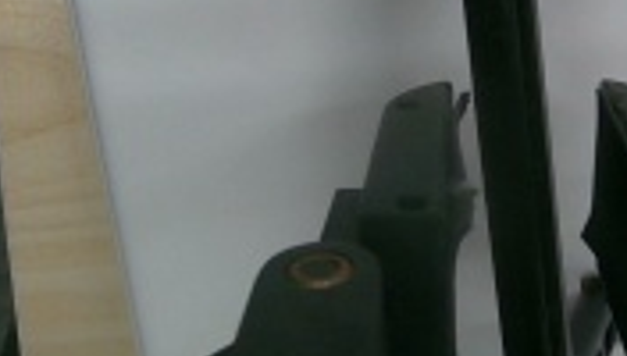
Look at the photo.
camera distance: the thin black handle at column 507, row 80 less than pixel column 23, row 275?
Yes.
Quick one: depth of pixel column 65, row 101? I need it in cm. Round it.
I'd say 17 cm.
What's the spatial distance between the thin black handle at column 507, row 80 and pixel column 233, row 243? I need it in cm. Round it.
roughly 9 cm
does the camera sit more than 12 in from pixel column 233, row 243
No.
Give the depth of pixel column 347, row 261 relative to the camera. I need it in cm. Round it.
About 8 cm.
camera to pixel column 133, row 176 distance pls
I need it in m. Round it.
The depth is 0.16 m.
